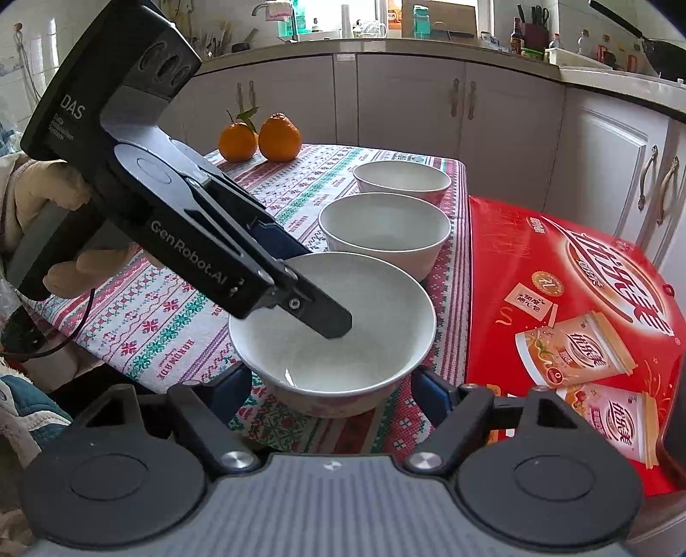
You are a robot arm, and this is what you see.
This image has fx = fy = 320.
(1) Measure how far the spot at x=531, y=105 and the spot at x=210, y=73 are from each other. I need it in mm. Digits only.
Solution: 1253
(2) Check: the spot at x=95, y=304 nearer than 510 millimeters to camera? (Y/N)
Solution: Y.
(3) Tell me the distance between the spot at x=95, y=304 and the spot at x=385, y=136. I need it in mm. Digits only.
Solution: 1089
(4) ok so the spot at x=386, y=489 and the spot at x=594, y=414, which one is further away from the camera in this shot
Solution: spot at x=594, y=414
(5) Need depth of the spot at x=531, y=105 from the camera. I need it in mm. Digits only.
Solution: 800
(6) Based on this photo, what's the distance between the spot at x=594, y=414 and the spot at x=178, y=404? I need it in mm. Digits only.
Solution: 265
(7) Camera distance of the spot at x=385, y=136? I need it in mm. Digits only.
Solution: 1066
